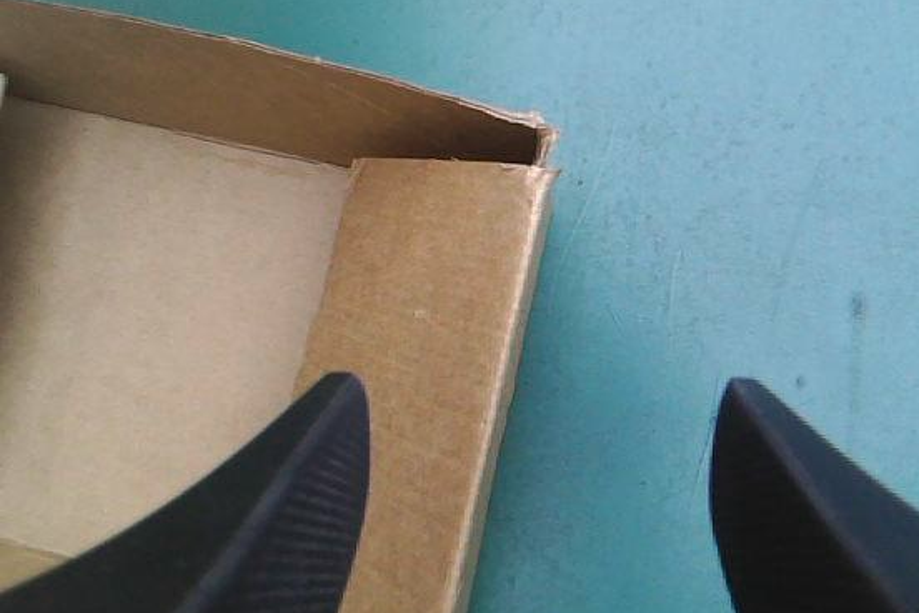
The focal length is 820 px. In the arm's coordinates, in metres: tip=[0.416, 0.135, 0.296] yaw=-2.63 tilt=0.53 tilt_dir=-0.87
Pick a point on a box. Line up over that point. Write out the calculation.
Box: at (238, 219)
Spot straight below the gripper: (586, 381)
Error right in the picture: about -0.143 m
Error up in the picture: about 0.063 m
Picture right, in the arm's axes = (cos(yaw), sin(yaw)) = (cos(-2.63), sin(-2.63)) = (-0.872, -0.490)
Picture up, in the arm's axes = (-sin(yaw), cos(yaw)) = (0.490, -0.872)
Move = error right * picture right + error up * picture up = -0.143 * (-0.872, -0.490) + 0.063 * (0.490, -0.872) = (0.156, 0.015) m
Goal = tip + move = (0.416, 0.135) + (0.156, 0.015) = (0.572, 0.150) m
Distance to move = sqrt(0.156^2 + 0.015^2) = 0.157 m
Lined up already (within 0.02 m)? 0.157 >= 0.02, so no
